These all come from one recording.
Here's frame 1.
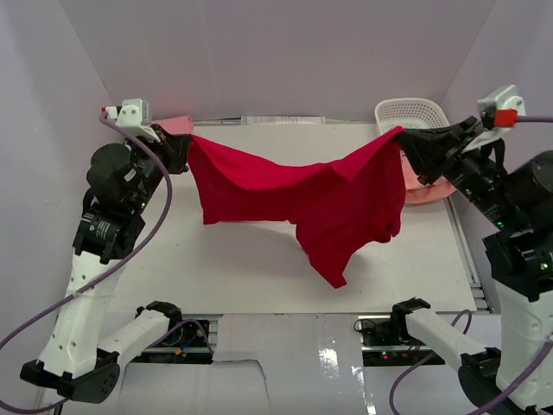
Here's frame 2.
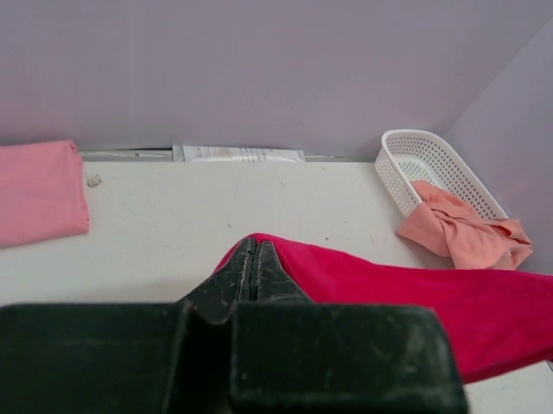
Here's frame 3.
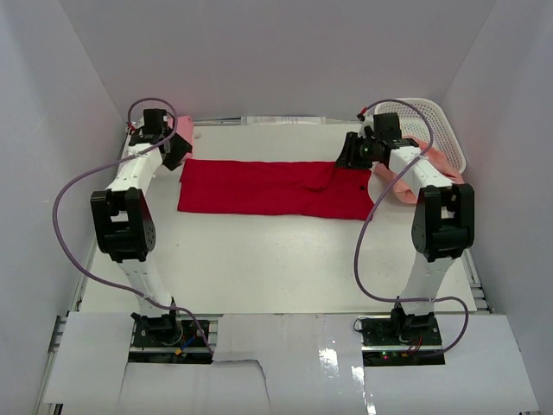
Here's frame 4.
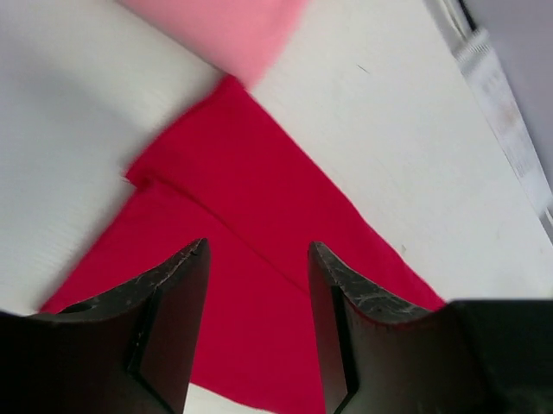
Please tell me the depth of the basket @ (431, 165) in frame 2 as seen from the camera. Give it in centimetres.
95.7 cm

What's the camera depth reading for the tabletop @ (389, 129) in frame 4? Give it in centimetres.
31.0 cm

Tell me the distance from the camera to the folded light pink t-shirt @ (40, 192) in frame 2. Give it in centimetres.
56.0 cm

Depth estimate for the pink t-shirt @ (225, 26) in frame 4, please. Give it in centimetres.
20.0 cm

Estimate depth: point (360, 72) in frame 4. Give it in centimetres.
27.9 cm

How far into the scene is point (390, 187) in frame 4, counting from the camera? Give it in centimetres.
33.2 cm

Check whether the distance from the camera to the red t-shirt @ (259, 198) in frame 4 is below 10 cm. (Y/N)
N

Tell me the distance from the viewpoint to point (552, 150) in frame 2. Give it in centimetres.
71.8 cm

